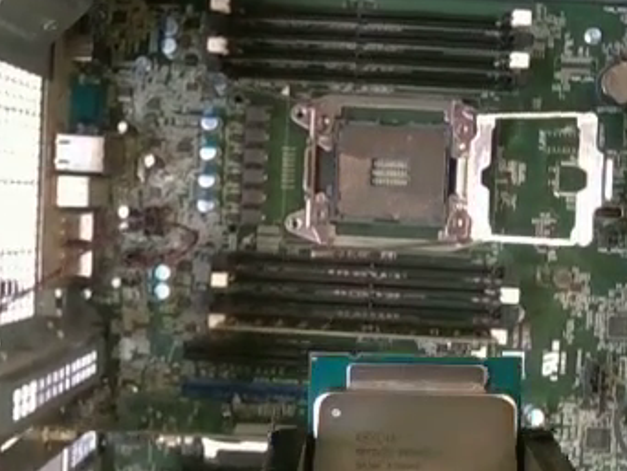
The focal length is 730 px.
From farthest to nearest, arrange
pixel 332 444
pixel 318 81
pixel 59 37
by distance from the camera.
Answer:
pixel 318 81
pixel 59 37
pixel 332 444

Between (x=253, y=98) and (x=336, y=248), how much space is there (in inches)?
3.45

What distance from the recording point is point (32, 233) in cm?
33.9

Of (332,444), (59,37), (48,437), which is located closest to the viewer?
(332,444)

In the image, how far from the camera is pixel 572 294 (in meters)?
0.36

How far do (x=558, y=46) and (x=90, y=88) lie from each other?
0.24 meters

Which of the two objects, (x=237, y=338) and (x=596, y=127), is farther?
(x=237, y=338)

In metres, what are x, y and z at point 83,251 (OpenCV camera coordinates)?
(-0.114, 0.008, 0.367)

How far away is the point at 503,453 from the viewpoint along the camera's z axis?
14.9 centimetres

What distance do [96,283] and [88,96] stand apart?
0.10 metres

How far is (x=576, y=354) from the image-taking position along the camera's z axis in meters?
0.37

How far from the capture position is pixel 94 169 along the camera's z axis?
351 millimetres

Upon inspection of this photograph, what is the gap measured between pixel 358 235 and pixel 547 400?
0.13m

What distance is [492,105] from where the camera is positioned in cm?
36.3

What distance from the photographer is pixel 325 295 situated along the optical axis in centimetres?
37.1

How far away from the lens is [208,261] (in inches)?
14.81

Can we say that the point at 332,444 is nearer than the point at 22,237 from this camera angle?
Yes

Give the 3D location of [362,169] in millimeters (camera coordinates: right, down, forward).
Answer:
(25, -33, 368)

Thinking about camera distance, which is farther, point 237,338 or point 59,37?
point 237,338

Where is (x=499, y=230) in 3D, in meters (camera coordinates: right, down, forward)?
(0.095, -0.003, 0.365)

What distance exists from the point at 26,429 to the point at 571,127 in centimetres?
28.9

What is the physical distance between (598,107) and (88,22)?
0.26 meters

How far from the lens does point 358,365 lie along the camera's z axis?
15.7 cm
